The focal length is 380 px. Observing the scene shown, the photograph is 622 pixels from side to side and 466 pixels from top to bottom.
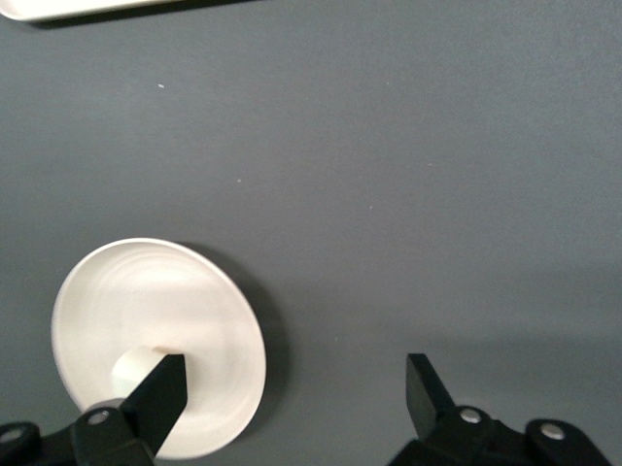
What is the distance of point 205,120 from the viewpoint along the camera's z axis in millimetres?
307

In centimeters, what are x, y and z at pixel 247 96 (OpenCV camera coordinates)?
(-5.3, -11.0, 29.8)

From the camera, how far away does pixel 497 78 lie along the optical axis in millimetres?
264

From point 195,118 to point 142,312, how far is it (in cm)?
17.9

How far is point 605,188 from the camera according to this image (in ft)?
0.864

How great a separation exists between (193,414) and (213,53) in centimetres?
31.5

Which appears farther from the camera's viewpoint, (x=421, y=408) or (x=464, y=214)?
(x=464, y=214)

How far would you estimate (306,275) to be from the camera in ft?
1.031

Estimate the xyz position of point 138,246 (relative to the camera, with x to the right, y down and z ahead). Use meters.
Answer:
(-0.145, 0.010, 0.310)

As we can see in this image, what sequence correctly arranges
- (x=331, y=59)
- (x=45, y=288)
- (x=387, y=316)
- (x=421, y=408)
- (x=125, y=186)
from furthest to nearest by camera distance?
(x=45, y=288) → (x=125, y=186) → (x=387, y=316) → (x=331, y=59) → (x=421, y=408)

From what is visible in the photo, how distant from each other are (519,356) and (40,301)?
0.439 m

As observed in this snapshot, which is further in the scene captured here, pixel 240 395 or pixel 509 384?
pixel 240 395

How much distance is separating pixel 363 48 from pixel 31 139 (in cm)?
30.4

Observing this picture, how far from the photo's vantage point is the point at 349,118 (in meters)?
0.287

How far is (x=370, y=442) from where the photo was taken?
0.330m

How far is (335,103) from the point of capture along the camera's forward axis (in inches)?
11.28

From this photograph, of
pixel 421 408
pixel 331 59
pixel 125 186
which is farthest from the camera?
pixel 125 186

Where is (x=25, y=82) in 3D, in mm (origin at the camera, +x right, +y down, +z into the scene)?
(-255, -135, 330)

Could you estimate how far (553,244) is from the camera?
0.904 ft

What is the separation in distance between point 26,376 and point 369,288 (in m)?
0.368

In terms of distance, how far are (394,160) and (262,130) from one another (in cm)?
10.6

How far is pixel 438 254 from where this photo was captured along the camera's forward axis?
0.292 m
